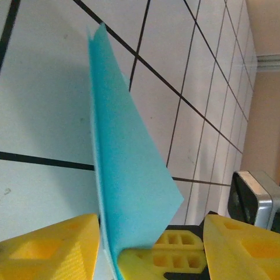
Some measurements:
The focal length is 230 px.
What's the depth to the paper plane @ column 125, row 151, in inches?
5.6 inches
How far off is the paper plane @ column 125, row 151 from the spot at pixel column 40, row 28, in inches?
3.3 inches
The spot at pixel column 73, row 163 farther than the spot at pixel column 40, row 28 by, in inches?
1.2 inches
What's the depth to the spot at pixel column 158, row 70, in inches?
9.1 inches
